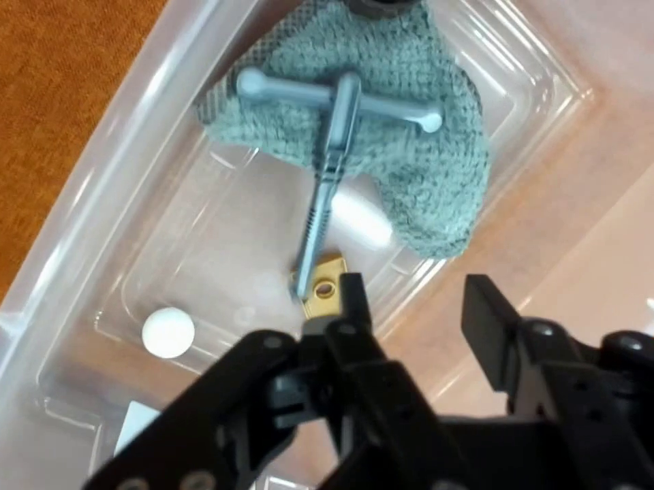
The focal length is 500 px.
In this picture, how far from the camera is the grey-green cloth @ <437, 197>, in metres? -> 0.292
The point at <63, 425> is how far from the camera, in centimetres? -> 30.9
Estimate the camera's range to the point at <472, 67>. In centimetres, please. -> 31.4
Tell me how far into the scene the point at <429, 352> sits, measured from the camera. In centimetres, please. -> 35.9
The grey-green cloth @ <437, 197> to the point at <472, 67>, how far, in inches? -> 3.6
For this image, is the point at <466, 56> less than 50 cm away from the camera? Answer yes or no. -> yes
